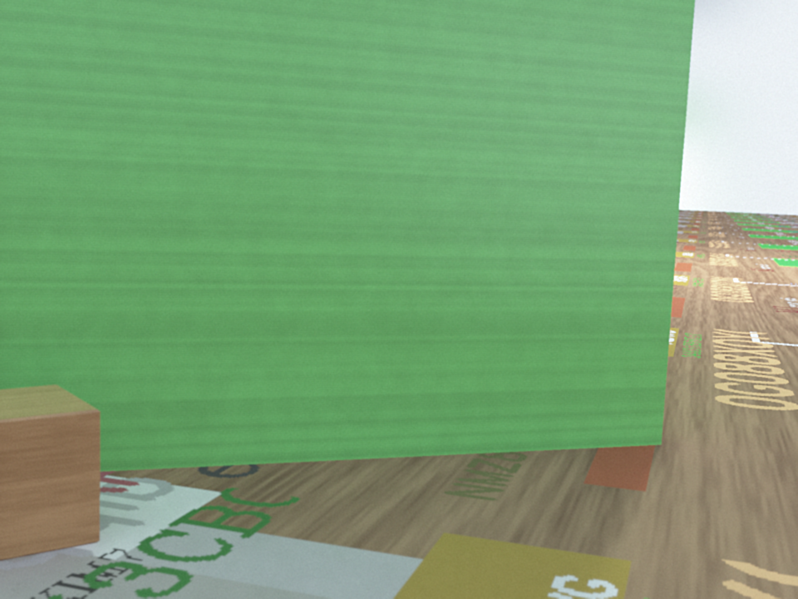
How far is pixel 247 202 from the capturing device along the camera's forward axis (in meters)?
0.26

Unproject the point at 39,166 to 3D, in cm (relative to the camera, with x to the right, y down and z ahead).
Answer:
(-8.9, -3.3, 24.1)

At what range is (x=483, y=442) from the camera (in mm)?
288

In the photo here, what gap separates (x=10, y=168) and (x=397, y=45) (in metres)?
0.10

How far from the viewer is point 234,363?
0.861ft

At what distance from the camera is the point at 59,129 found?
0.793 ft

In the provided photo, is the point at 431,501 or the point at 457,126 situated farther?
the point at 457,126

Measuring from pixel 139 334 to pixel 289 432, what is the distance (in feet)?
0.16

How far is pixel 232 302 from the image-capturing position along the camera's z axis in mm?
260

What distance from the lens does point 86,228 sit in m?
0.25

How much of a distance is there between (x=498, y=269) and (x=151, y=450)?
10.9cm

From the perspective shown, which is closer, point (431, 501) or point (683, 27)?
point (431, 501)

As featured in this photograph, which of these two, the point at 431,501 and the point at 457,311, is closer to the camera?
the point at 431,501

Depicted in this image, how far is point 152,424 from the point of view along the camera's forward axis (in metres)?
0.26

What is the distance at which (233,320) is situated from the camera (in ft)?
0.85

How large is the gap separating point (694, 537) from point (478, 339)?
0.09 metres

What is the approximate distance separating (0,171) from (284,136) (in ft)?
0.23

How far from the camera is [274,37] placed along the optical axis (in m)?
0.25

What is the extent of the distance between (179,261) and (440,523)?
0.10 meters

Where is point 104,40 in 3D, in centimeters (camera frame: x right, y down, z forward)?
(-7.3, -6.4, 24.2)

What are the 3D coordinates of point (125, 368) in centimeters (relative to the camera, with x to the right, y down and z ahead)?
(-7.1, 1.8, 25.4)
